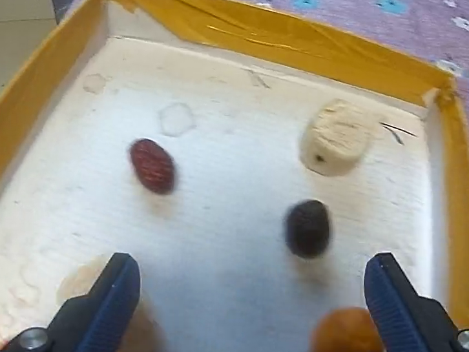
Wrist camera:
<question>Where the yellow-rimmed white tray near x=294, y=30 is the reference, is the red date right or left of it in the photo?</question>
<answer>left</answer>
<question>With the red date as the fixed target, is the yellow-rimmed white tray near x=294, y=30 moved down or up in the image?</question>
<answer>down</answer>
<question>Is the red date under 4 centimetres wide?</question>
<answer>yes</answer>
